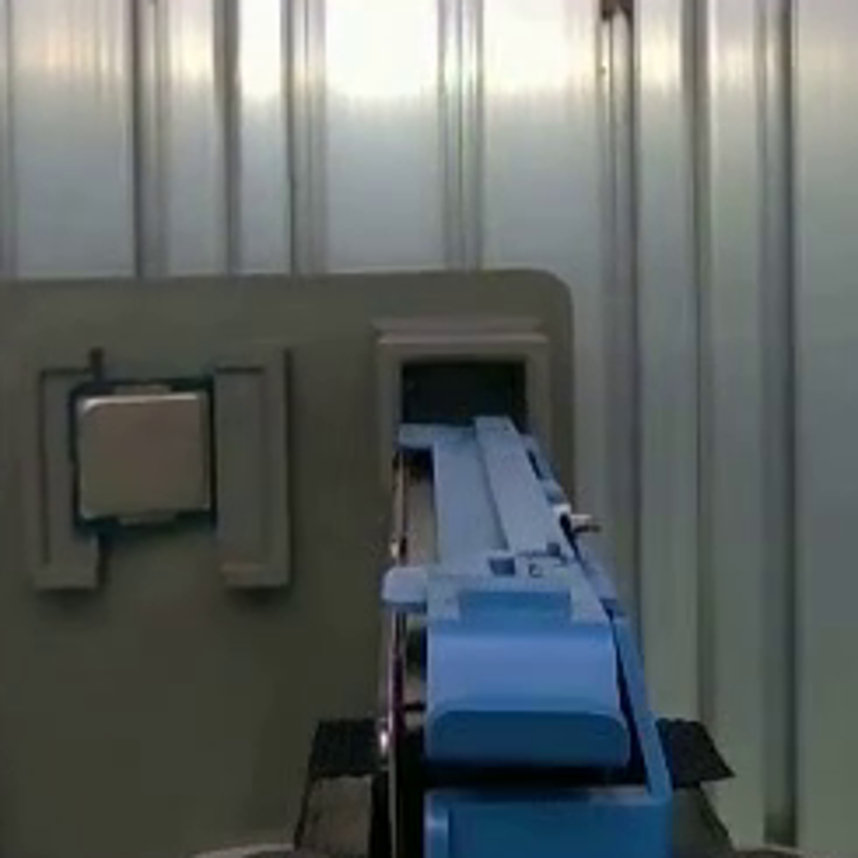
1. gripper aperture needed for the small square processor chip?
Roughly 33 mm.
2. i need the depth for the small square processor chip
It's about 340 mm away.
